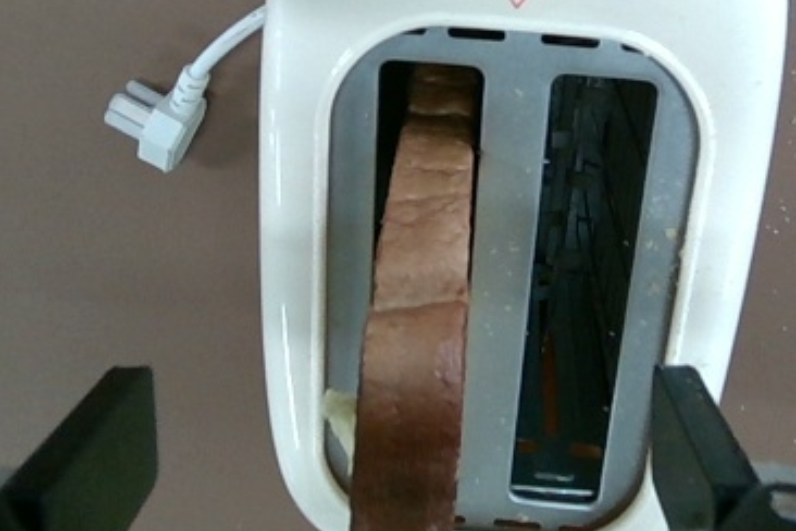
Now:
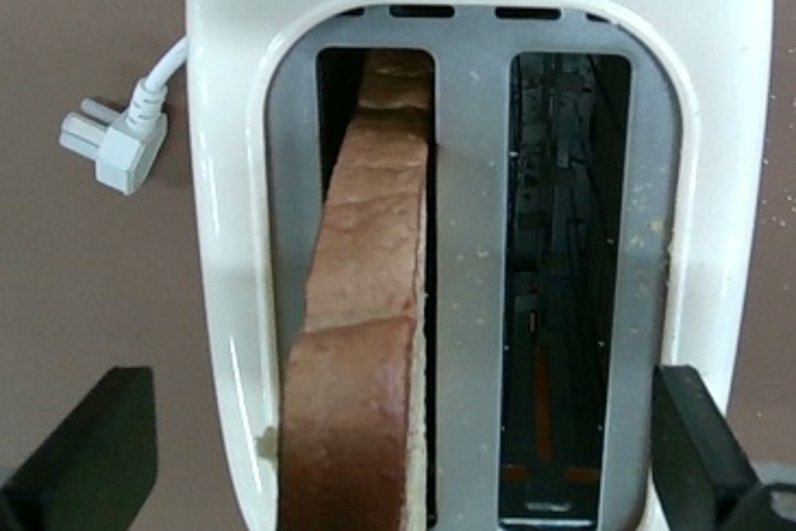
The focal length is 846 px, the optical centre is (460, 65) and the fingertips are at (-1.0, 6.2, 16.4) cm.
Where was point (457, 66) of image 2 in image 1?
[504, 83]
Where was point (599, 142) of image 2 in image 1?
[612, 148]
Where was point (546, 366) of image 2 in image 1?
[553, 351]
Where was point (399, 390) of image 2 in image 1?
[457, 363]
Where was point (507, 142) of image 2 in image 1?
[543, 152]
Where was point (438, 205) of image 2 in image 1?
[478, 204]
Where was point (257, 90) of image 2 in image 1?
[326, 96]
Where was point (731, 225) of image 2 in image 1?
[737, 236]
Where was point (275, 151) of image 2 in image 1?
[337, 149]
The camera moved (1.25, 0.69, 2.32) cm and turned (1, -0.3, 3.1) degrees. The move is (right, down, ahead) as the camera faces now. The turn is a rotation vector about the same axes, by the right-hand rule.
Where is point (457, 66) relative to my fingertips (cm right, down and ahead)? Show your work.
In image 1: (504, 83)
Lens distortion: small
Without the rotation = (504, 83) rotated by (-1, 0.3, -3.1) degrees = (510, 95)
Disparity in x = 510 - 457 = 53 px
Pixels from centre = 510 - 460 = 50 px
Depth = (focal length · move right - pixels from centre · move ahead) / disparity = (846 · 1.25 - 50 · 2.32) / 53 = (1057.5 - 116) / 53 = 941.5 / 53 = 17.8 cm
Right of the camera = (x - centre x) · depth / focal length = (457 - 460) · 17.8 / 846 = -0.1 cm
Down from the camera = (y - centre y) · depth / focal length = (66 - 65) · 17.8 / 846 = 0.0 cm
From the fingertips = (right, down, depth) - fingertips = (-0.1, 0.0, 17.8) - (-1.0, 6.2, 16.4) = (0.9, -6.2, 1.4) cm
Is that point where the fingertips would close? no
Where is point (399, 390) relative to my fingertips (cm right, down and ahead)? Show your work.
In image 1: (457, 363)
Lens distortion: small
Without the rotation = (457, 363) rotated by (-1, 0.3, -3.1) degrees = (478, 379)
Disparity in x = 478 - 399 = 79 px
Pixels from centre = 478 - 460 = 18 px
Depth = (focal length · move right - pixels from centre · move ahead) / disparity = (846 · 1.25 - 18 · 2.32) / 79 = (1057.5 - 41.76) / 79 = 1015.74 / 79 = 12.9 cm
Right of the camera = (x - centre x) · depth / focal length = (399 - 460) · 12.9 / 846 = -0.9 cm
Down from the camera = (y - centre y) · depth / focal length = (390 - 65) · 12.9 / 846 = 5.0 cm
From the fingertips = (right, down, depth) - fingertips = (-0.9, 5.0, 12.9) - (-1.0, 6.2, 16.4) = (0.1, -1.2, -3.5) cm
Is that point where the fingertips would close? maybe
